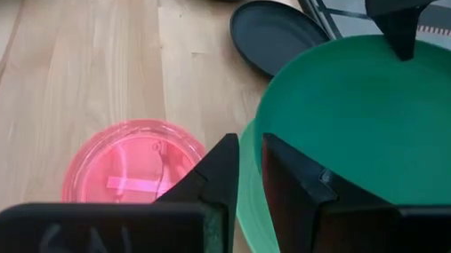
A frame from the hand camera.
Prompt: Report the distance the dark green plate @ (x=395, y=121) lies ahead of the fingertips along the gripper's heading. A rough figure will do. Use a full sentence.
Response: Depth-wise, along the approach, the dark green plate @ (x=395, y=121) lies in front of the fingers by 206 mm.

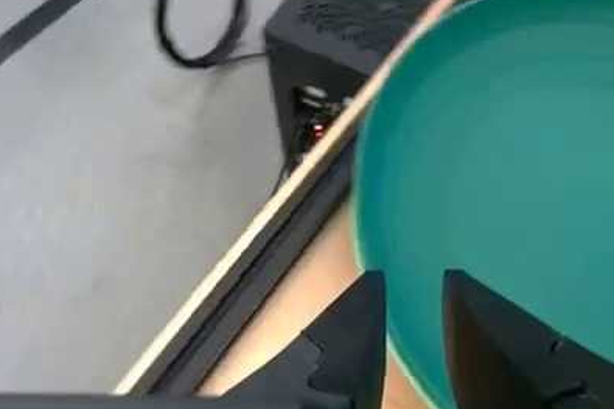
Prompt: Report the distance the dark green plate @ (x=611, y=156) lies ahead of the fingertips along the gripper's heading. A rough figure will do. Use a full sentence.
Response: Depth-wise, along the approach, the dark green plate lies in front of the fingers by 165 mm.

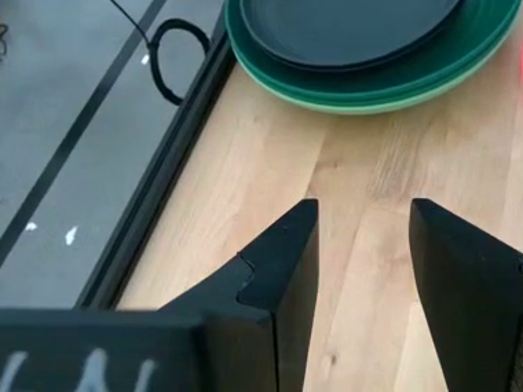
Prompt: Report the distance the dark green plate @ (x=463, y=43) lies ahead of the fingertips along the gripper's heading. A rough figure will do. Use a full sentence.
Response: Depth-wise, along the approach, the dark green plate @ (x=463, y=43) lies in front of the fingers by 240 mm.

